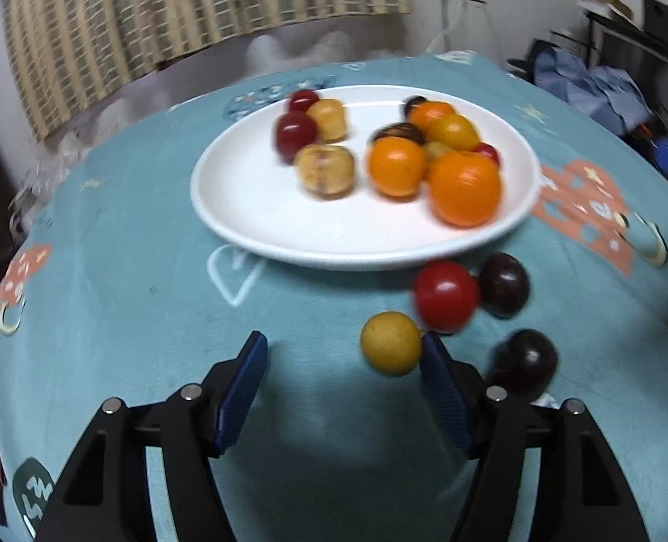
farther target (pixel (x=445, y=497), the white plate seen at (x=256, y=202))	white plate seen at (x=256, y=202)
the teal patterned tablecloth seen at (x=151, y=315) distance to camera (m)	0.152
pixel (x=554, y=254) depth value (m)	0.142
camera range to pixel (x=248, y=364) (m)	0.097
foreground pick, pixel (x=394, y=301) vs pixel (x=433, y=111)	pixel (x=394, y=301)
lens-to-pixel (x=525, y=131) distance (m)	0.233
